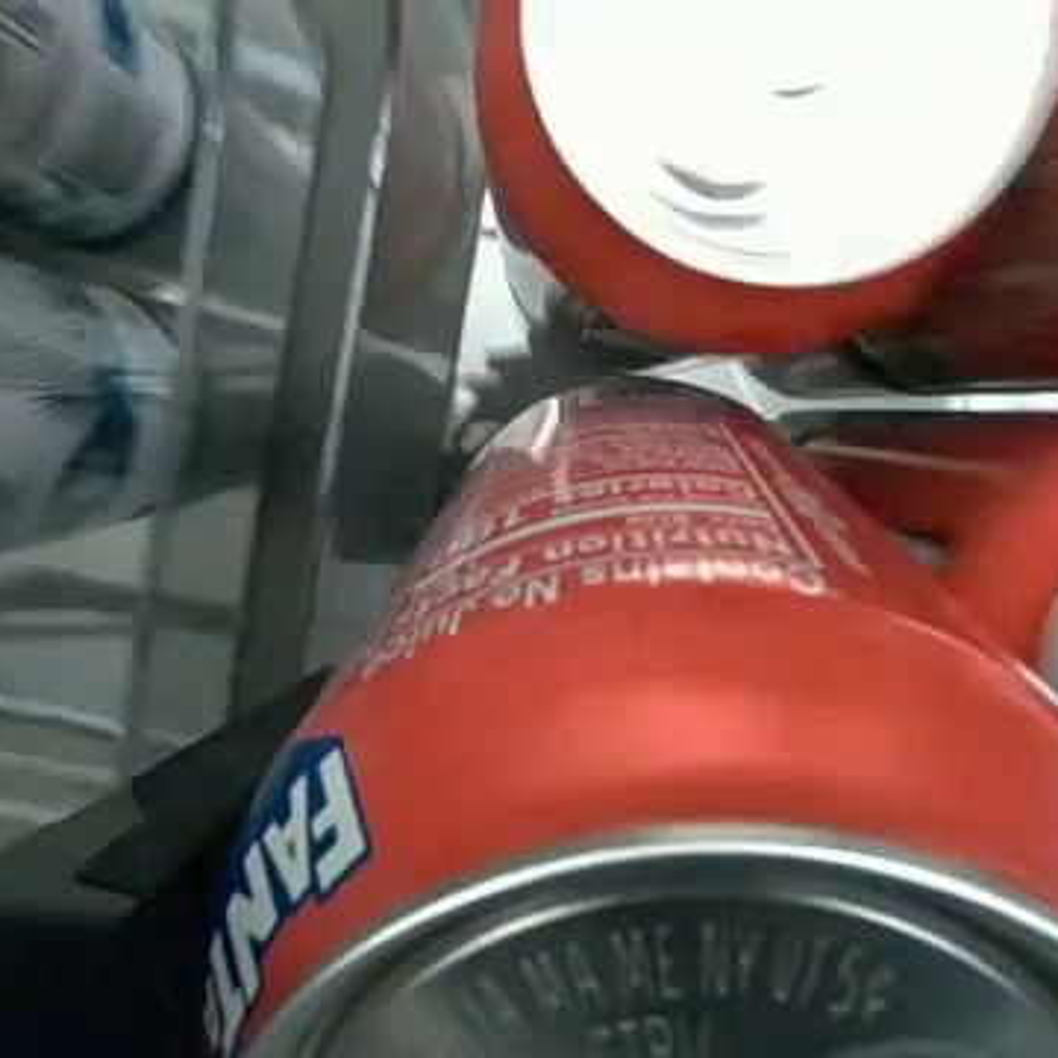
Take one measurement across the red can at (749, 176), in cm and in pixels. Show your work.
Real size ≈ 5.8 cm
Edge pixels: (492, 176), (1012, 176)
Apparent size = 1012 − 492 = 520 px
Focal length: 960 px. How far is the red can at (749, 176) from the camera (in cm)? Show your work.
Distance = focal length × real size / apparent size = 960 × 5.8 / 520 = 10.7 cm
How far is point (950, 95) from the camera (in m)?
0.10
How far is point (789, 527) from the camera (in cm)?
7.8
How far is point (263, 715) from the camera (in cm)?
9.1
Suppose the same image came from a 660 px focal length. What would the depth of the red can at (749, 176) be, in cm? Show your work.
Distance = focal length × real size / apparent size = 660 × 5.8 / 520 = 7.4 cm
